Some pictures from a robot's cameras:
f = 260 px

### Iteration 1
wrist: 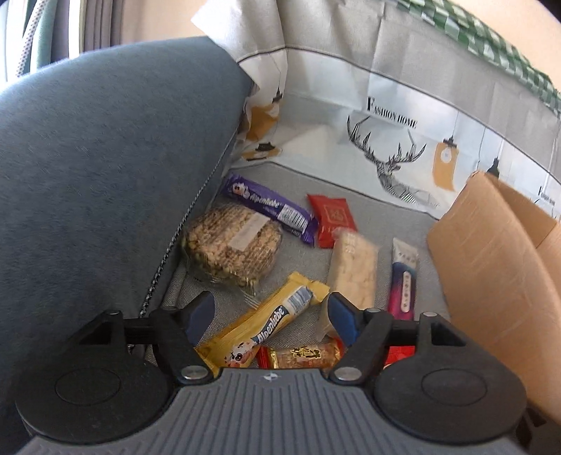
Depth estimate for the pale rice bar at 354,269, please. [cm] 22.1 cm or so.
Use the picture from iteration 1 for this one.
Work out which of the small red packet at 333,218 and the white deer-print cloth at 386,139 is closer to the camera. The small red packet is the nearer one.
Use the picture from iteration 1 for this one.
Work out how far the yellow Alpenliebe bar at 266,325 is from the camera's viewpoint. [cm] Somewhere near 17.3 cm.

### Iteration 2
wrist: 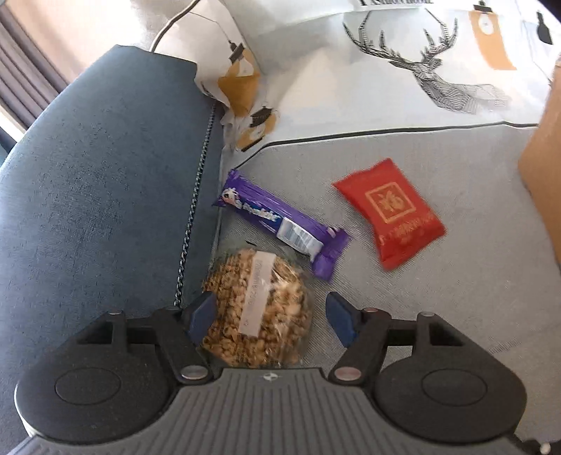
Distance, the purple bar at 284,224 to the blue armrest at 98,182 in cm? Just about 12.0 cm.
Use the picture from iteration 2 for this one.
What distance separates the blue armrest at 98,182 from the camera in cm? Maybe 11.7 cm.
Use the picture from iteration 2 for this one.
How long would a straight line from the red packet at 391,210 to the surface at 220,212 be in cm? Estimated: 14.8 cm.
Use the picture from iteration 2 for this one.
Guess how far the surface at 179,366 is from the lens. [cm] Estimated at 6.2 cm.
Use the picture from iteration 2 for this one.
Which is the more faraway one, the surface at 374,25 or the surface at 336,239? The surface at 374,25, it's more distant.
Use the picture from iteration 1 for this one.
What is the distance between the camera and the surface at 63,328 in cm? The camera is 6.8 cm from the surface at 63,328.
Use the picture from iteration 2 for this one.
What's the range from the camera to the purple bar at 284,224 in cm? 17.5 cm or so.
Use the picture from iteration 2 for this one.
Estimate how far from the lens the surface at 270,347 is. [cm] Close to 13.6 cm.
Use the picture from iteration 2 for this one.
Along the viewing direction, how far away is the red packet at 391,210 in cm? About 16.6 cm.
